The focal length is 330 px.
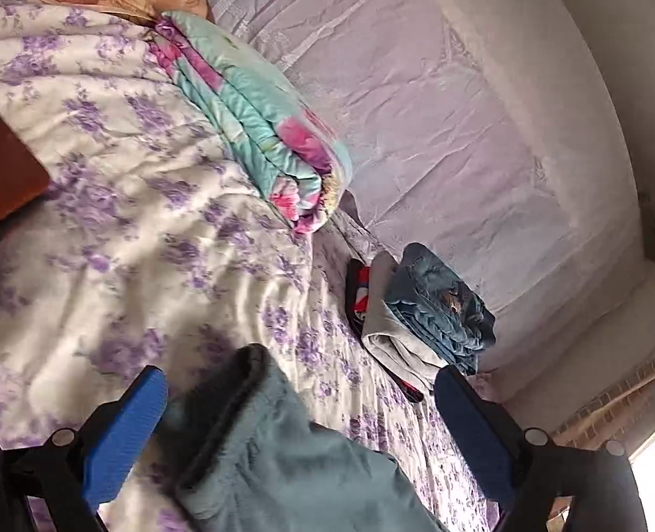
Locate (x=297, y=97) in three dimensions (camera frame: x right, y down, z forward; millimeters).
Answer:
(-58, -357, 625)

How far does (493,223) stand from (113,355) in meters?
0.963

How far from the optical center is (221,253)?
0.890 feet

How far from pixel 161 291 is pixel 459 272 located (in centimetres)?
86.4

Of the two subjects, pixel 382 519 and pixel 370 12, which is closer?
pixel 382 519

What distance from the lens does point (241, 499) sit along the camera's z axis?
0.386 feet

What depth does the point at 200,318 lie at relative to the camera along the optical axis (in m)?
0.203

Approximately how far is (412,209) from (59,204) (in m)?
0.850

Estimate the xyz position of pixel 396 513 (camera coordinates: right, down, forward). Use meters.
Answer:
(0.078, 0.251, 0.259)

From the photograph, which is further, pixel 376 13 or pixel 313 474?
pixel 376 13

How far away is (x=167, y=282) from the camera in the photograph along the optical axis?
18.7cm

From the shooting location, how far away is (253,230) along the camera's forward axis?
1.163ft

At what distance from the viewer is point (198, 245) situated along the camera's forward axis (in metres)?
0.243

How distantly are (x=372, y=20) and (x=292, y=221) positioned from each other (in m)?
0.623

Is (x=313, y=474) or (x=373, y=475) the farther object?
(x=373, y=475)

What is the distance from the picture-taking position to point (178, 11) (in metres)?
0.374

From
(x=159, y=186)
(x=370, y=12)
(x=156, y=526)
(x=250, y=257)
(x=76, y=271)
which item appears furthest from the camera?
(x=370, y=12)

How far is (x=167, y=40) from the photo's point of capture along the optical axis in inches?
14.98

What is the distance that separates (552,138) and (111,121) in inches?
43.21

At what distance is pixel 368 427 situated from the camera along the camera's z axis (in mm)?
364

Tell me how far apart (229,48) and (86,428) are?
1.783 ft

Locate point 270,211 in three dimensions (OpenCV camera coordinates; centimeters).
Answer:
(-7.9, -7.8, 45.0)

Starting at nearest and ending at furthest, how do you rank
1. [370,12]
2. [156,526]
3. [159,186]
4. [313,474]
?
1. [156,526]
2. [313,474]
3. [159,186]
4. [370,12]
